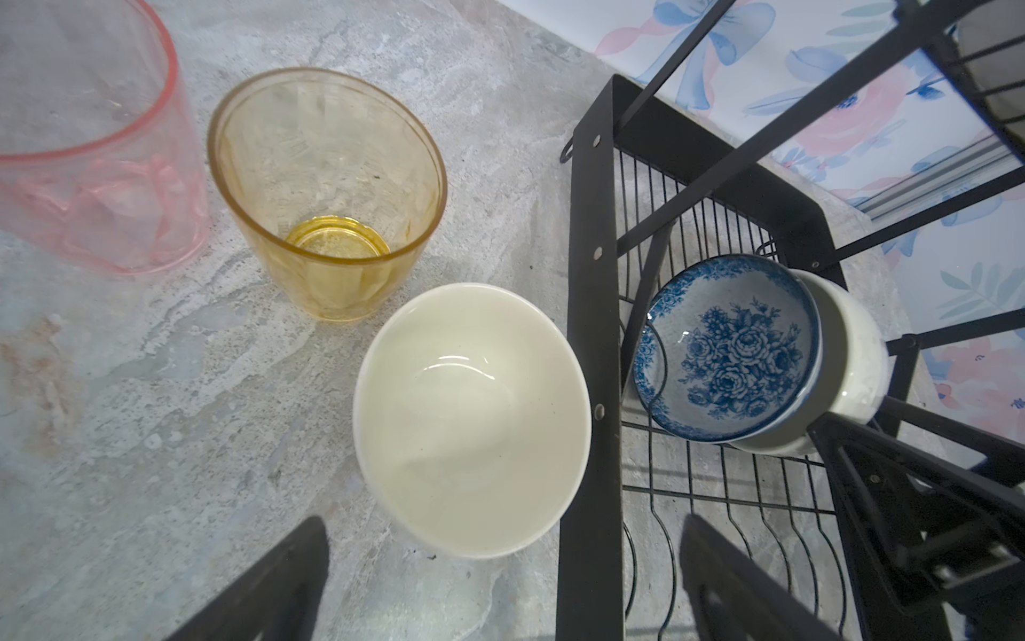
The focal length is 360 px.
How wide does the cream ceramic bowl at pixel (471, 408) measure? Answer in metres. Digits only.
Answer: 0.11
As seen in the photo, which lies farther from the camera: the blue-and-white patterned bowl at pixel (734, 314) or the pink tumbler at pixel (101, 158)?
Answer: blue-and-white patterned bowl
